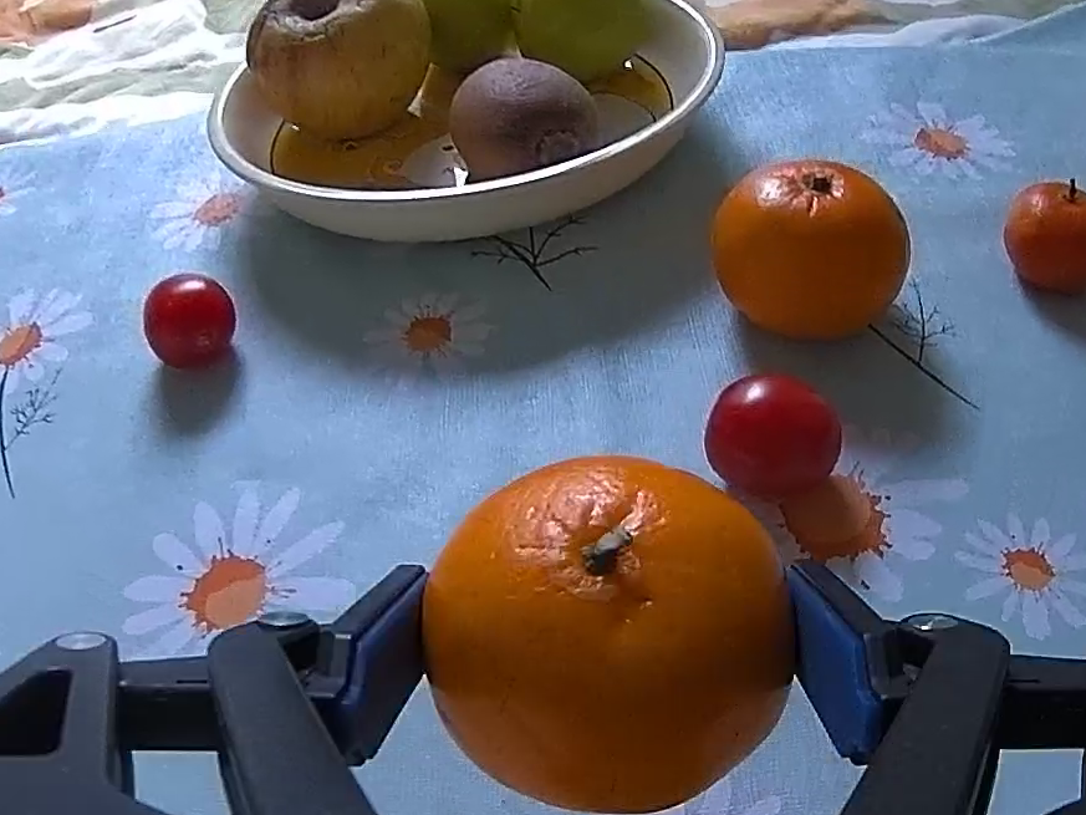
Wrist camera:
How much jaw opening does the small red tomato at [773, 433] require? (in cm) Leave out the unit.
3.3
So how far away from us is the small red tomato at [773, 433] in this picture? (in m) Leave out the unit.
0.217
